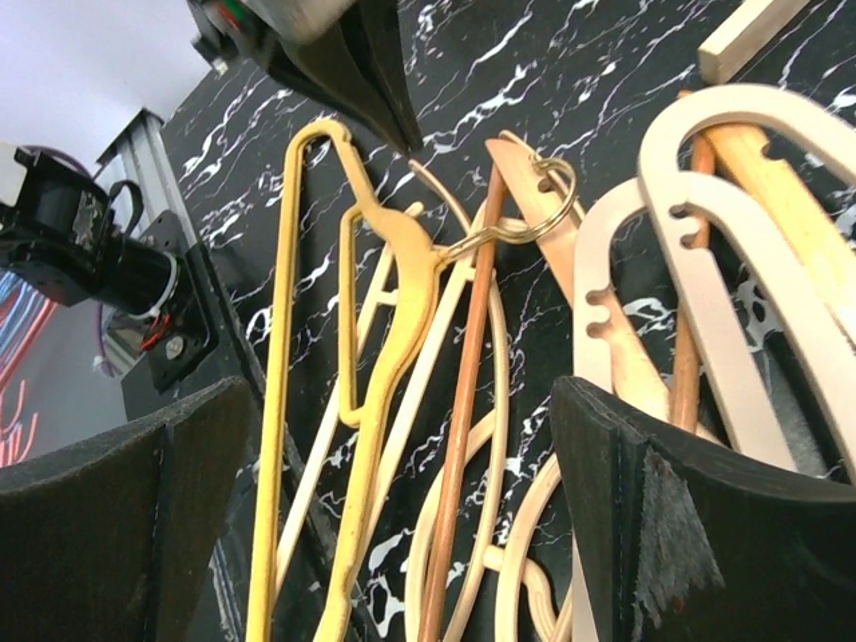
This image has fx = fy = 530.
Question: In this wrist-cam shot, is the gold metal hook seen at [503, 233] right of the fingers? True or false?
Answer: True

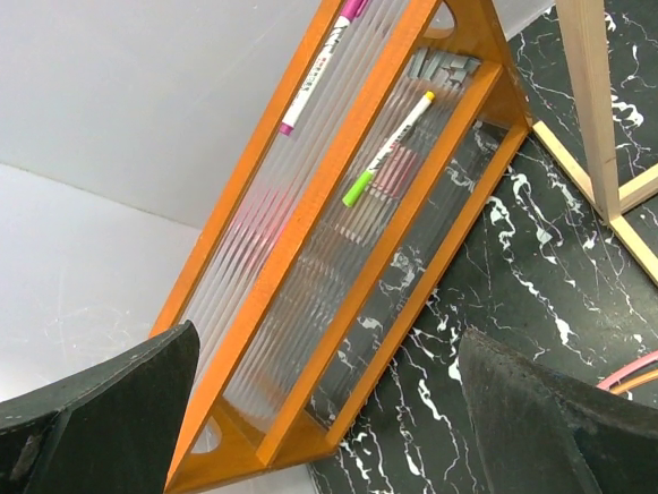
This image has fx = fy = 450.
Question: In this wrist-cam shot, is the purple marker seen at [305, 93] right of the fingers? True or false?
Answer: False

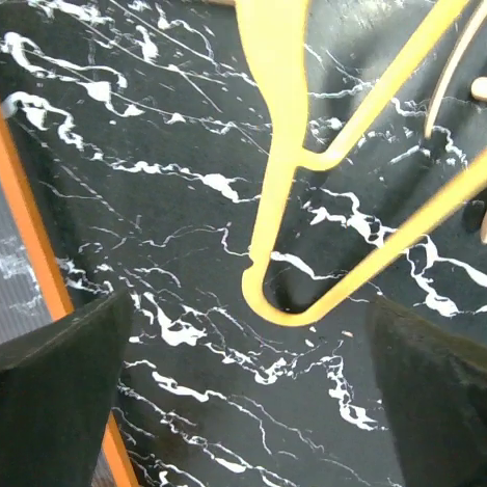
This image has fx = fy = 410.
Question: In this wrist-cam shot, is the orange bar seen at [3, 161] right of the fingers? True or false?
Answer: False

